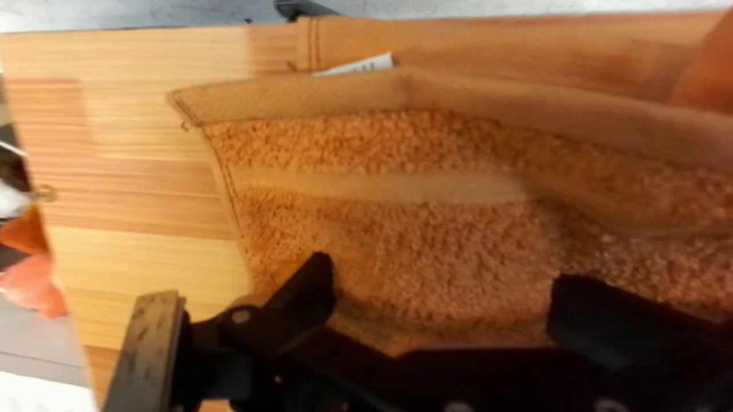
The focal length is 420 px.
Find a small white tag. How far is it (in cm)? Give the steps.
Location: (367, 62)
Endpoints: (312, 73), (392, 60)
Apparent span = √((392 - 312)² + (73 - 60)²) = 81 px
Physical span ≈ 2.6 cm
Depth = focal length × physical span / apparent span = 420 × 2.6 / 81 = 13.5 cm
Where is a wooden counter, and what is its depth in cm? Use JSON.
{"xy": [143, 257], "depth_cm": 17.7}
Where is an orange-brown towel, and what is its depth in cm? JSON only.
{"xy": [412, 252], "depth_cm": 14.3}
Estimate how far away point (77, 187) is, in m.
0.173
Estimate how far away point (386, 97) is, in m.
0.129
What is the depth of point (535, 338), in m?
0.144
